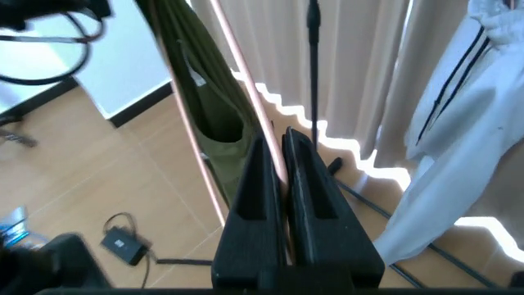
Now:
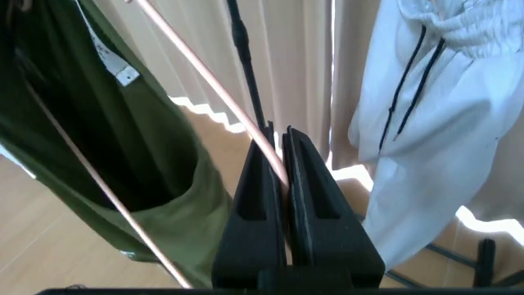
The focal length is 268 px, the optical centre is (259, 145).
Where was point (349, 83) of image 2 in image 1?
[410, 82]
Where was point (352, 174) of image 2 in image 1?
[391, 175]
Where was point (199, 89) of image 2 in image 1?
[262, 65]
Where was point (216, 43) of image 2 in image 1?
[288, 23]
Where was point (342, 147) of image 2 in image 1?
[388, 145]
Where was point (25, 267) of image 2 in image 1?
[91, 189]
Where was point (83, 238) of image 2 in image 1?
[137, 177]
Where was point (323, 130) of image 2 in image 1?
[373, 126]
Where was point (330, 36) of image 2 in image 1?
[401, 31]
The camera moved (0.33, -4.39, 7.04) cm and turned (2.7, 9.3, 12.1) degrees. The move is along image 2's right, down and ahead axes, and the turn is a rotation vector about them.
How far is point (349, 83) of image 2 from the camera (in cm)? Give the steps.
In image 1: (410, 82)
Lens distortion: small
Corrected for the turn = (410, 82) rotated by (-2.7, -9.3, -12.1) degrees = (342, 76)
Disparity in x = 342 - 349 = -7 px, too small to triangulate
Estimated depth ≈ 85.7 cm
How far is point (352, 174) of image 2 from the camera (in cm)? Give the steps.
In image 1: (391, 175)
Lens distortion: small
Corrected for the turn = (391, 175) rotated by (-2.7, -9.3, -12.1) degrees = (346, 163)
Disparity in y = 163 - 174 = -11 px
Pixels from centre = 163 - 145 = 18 px
Depth = (focal length · move down - pixels from centre · move ahead) / disparity = (268 · (-4.39) - 18 · 7.04) / (-11) = (-1176.52 - 126.72) / (-11) = -1303.24 / (-11) = 118.5 cm
